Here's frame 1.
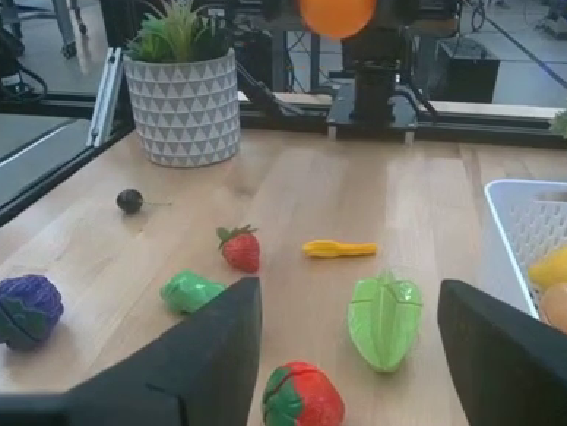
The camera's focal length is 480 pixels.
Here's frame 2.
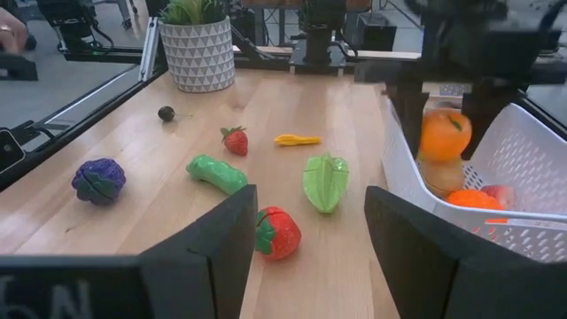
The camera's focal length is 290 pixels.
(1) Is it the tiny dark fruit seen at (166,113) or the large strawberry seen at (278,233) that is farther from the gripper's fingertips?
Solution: the tiny dark fruit
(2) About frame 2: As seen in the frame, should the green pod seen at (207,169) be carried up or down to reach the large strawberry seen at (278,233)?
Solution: down
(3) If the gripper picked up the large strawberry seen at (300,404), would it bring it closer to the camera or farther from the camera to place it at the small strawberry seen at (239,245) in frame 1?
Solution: farther
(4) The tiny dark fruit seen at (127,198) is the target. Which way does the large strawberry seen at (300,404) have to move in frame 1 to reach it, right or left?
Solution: left
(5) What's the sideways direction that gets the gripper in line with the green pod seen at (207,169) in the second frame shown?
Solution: left
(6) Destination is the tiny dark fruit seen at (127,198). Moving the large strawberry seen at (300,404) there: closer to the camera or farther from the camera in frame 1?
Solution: farther
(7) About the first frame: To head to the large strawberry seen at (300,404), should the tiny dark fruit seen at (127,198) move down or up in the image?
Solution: down
